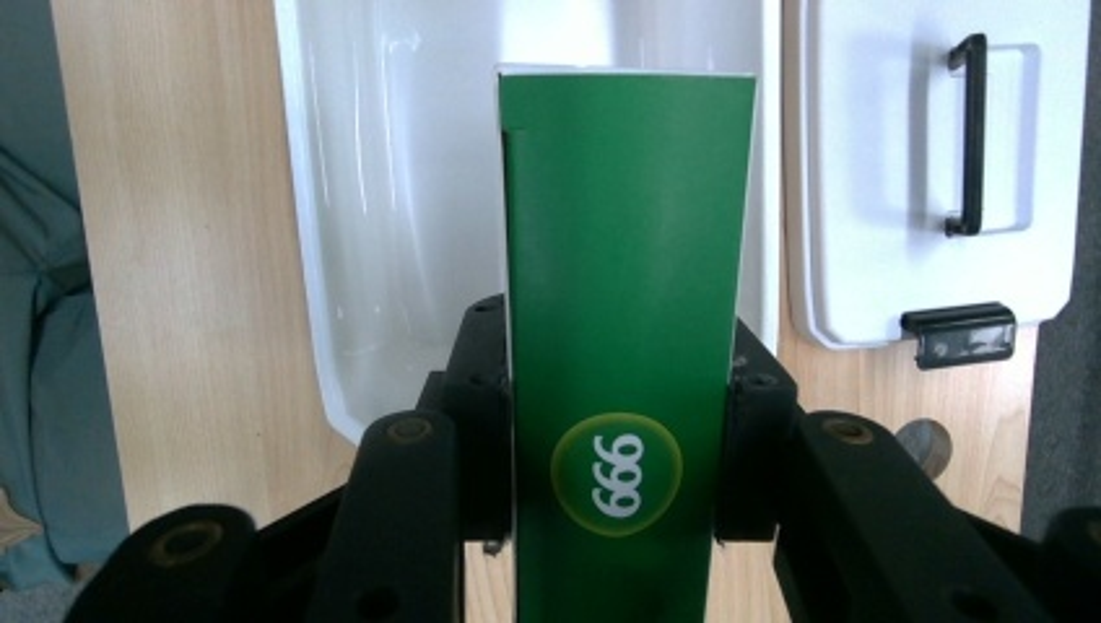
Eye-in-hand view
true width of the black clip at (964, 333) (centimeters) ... 3.6
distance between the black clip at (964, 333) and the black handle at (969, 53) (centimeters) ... 15.8
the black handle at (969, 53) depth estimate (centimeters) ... 30.2
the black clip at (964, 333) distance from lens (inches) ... 13.3
